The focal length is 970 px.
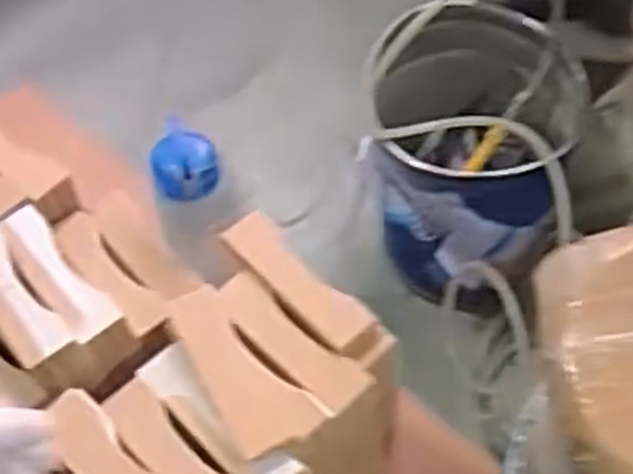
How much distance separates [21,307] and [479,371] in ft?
2.162

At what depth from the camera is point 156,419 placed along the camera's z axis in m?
0.969

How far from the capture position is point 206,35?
1.924 metres

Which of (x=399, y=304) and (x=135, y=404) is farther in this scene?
(x=399, y=304)

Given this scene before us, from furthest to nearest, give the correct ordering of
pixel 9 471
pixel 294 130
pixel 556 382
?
1. pixel 294 130
2. pixel 556 382
3. pixel 9 471

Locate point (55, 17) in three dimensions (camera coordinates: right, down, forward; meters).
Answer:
(-0.488, -0.416, 1.899)

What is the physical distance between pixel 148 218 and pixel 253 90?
70.3 centimetres

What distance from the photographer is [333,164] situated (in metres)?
1.684

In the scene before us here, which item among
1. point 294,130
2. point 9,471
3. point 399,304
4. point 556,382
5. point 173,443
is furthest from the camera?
point 294,130

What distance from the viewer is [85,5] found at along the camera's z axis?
1.903m

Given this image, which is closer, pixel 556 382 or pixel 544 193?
pixel 556 382

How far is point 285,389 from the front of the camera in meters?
0.946

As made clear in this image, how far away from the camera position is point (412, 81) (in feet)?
4.841

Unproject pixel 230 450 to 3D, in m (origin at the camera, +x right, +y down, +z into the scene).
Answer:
(-0.080, 0.204, 0.924)

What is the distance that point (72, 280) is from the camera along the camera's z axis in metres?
1.049

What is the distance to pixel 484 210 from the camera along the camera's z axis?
1218 mm

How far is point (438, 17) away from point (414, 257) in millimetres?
354

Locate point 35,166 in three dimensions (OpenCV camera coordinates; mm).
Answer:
(-321, -81, 1152)

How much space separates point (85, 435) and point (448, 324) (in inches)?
27.02

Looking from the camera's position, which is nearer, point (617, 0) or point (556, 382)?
point (556, 382)

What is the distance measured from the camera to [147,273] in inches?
44.77

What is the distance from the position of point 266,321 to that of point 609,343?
357 mm

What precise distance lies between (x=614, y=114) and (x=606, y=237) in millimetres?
499
